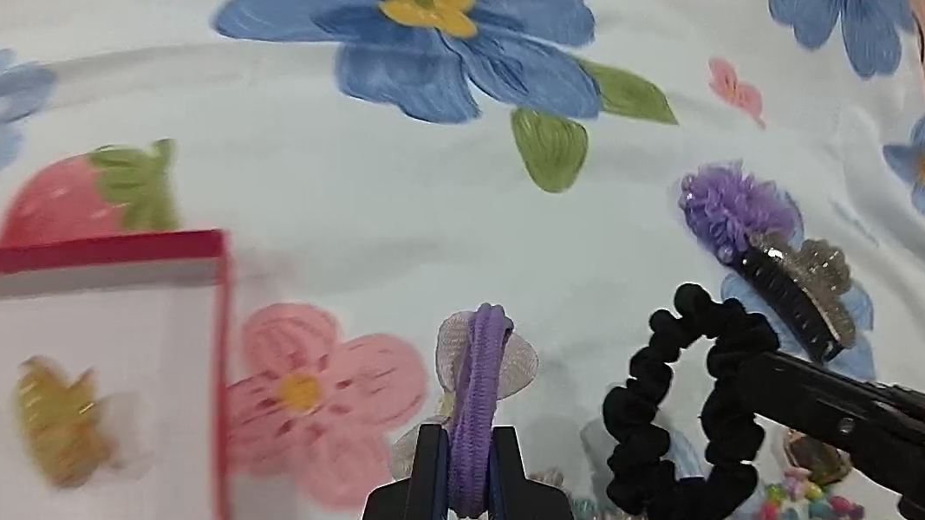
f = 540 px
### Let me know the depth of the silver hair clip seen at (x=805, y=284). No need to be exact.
Around 27 centimetres.

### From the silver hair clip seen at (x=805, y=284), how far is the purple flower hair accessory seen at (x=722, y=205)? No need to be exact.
Around 7 centimetres.

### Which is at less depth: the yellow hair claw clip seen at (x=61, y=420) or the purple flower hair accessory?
The yellow hair claw clip.

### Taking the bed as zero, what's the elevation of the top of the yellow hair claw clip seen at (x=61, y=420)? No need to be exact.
Around 3 centimetres.

